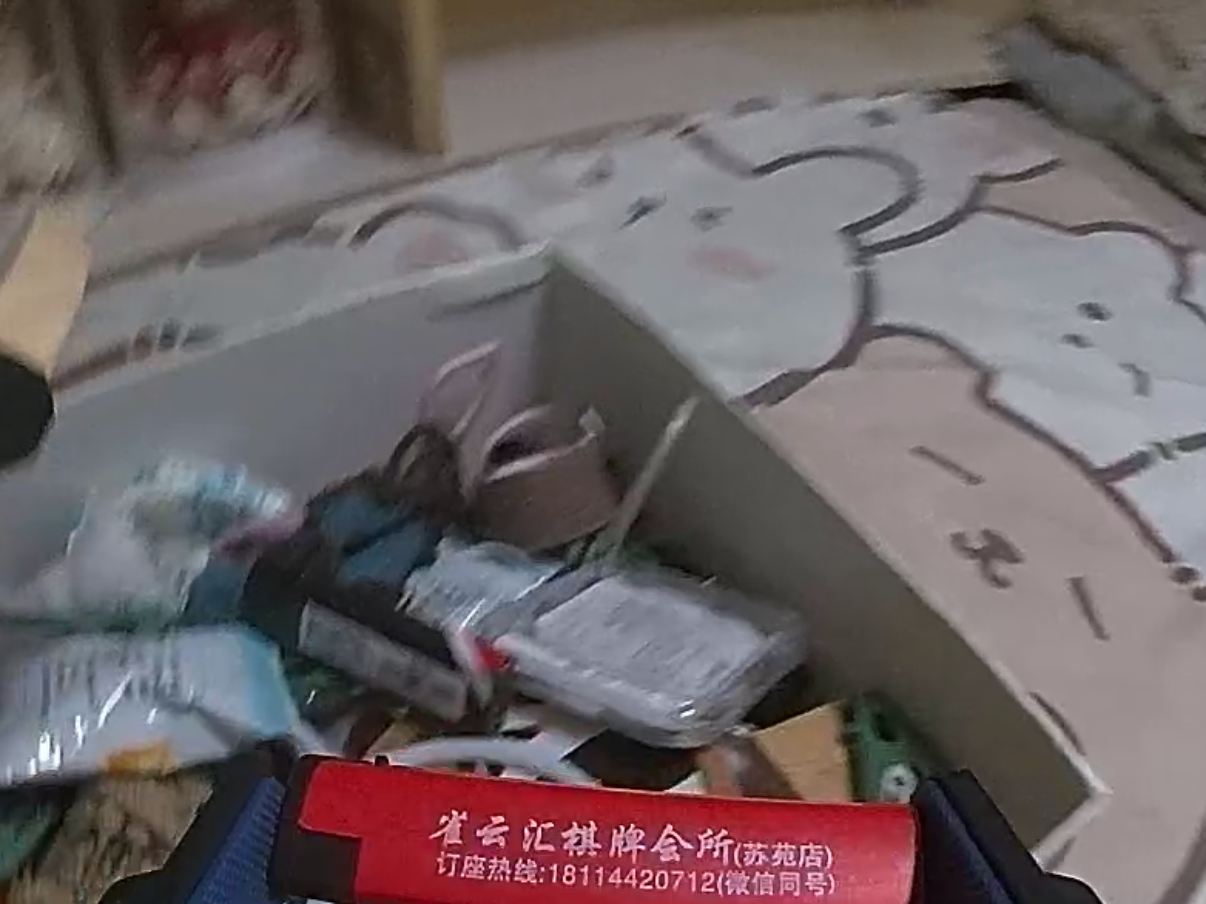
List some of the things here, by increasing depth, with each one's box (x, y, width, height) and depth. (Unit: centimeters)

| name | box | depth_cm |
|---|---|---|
| white plastic packet | [490, 563, 317, 185] | 24.4 |
| white plastic packet | [2, 457, 299, 174] | 26.3 |
| white plastic packet | [403, 535, 161, 97] | 28.6 |

